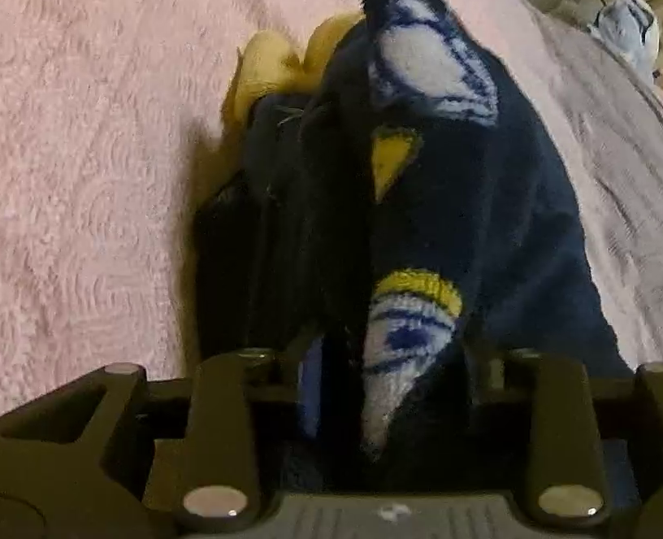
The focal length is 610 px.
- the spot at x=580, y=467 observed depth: 6.8cm
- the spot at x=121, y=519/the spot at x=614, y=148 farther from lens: The spot at x=614, y=148
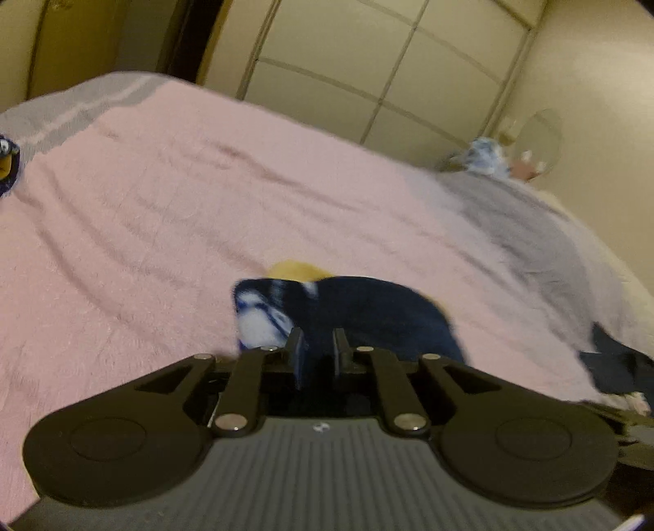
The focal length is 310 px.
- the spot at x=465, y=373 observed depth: 8.2cm
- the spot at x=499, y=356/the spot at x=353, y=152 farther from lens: The spot at x=353, y=152
